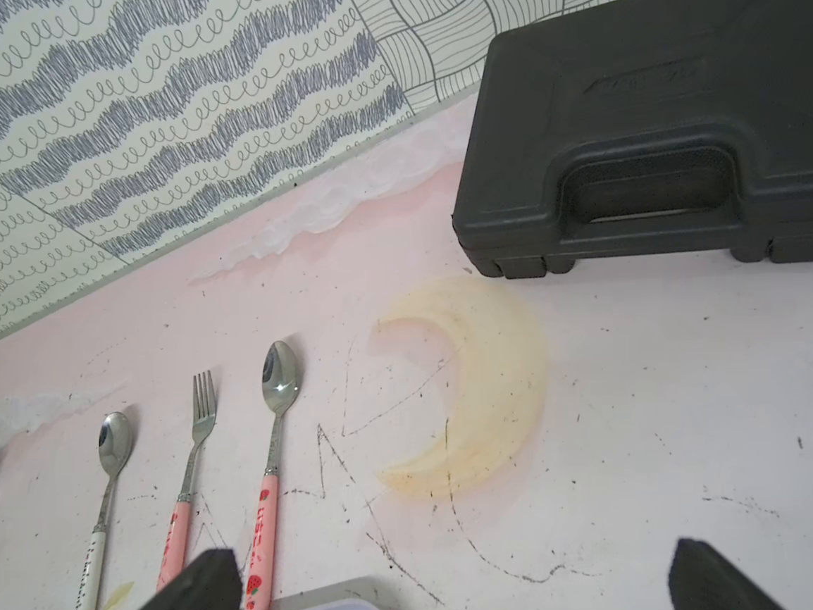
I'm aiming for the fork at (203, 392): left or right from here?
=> left
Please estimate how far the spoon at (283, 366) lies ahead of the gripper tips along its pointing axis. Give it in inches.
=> 9.9
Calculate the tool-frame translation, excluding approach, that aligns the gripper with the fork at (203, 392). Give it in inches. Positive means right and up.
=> [-8.6, -6.4]
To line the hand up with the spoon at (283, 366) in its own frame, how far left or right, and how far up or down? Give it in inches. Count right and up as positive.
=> [-5.3, -4.8]
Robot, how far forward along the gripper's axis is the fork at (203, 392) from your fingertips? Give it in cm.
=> 27.4
